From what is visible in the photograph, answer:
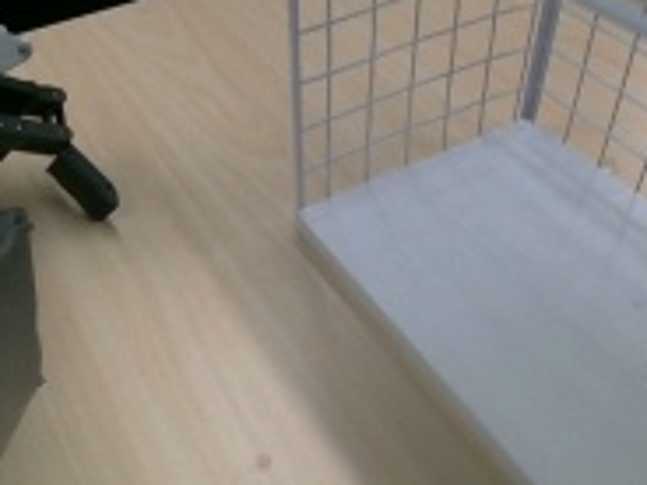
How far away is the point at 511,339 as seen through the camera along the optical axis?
1.092ft

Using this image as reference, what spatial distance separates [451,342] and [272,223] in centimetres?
12.5

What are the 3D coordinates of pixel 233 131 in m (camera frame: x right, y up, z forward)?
(-0.056, 0.069, 0.471)

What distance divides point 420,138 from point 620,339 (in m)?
0.179

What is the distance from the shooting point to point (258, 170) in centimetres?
44.2

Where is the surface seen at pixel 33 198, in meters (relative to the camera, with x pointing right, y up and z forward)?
(-0.165, 0.025, 0.426)

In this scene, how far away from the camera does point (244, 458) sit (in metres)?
0.311

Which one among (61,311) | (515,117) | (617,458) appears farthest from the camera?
(515,117)

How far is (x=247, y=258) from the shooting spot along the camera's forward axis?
39.2 centimetres

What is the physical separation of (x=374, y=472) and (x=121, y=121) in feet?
0.935

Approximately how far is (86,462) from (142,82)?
0.938ft

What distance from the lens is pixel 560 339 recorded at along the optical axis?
0.333 m

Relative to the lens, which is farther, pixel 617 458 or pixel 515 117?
pixel 515 117

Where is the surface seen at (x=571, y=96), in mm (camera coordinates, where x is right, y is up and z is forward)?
(159, 94, 497)

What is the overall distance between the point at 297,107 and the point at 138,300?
122mm

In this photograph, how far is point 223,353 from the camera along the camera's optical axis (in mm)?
349

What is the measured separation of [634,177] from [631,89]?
3.56 inches

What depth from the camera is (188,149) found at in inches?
18.01

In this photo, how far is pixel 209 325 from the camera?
361 mm

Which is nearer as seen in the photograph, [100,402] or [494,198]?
[100,402]

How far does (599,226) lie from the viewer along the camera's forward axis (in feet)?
1.254

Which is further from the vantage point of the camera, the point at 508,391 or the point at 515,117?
the point at 515,117

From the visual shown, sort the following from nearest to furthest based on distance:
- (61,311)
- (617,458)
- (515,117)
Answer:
(617,458) < (61,311) < (515,117)
